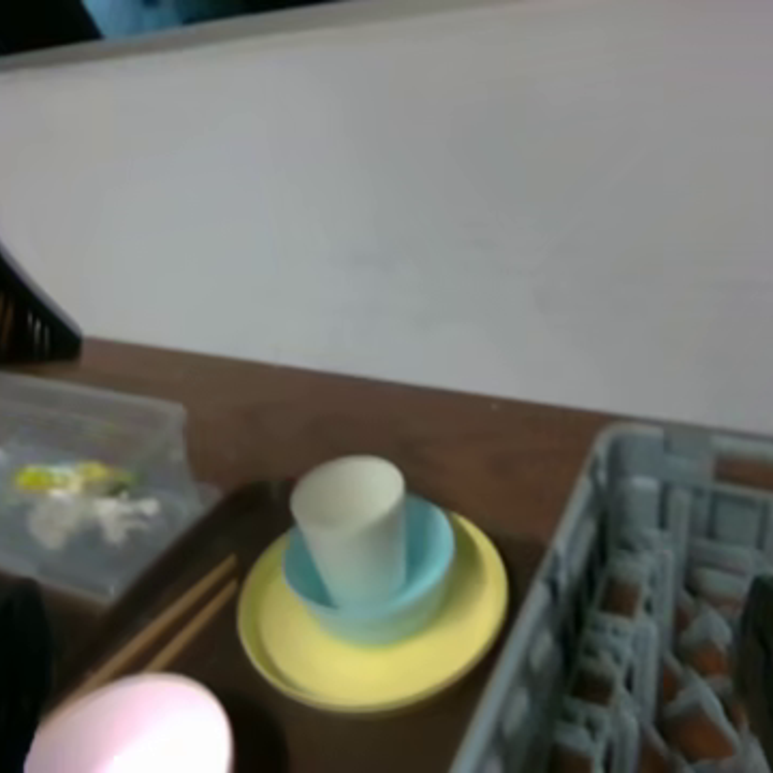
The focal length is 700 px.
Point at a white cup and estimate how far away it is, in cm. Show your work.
Pixel: (348, 494)
Endpoints: (301, 531), (404, 531)
Size in the image = 404 - 301 = 103 px
Real size ≈ 6.7 cm
Depth = focal length * real size / size in the image = 700 * 6.7 / 103 = 45.5 cm
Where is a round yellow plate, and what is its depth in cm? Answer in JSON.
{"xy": [348, 677], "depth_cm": 43.8}
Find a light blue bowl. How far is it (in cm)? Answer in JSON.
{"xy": [381, 623], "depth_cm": 43.0}
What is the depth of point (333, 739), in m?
0.409
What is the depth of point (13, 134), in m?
0.882
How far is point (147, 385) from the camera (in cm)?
85.2
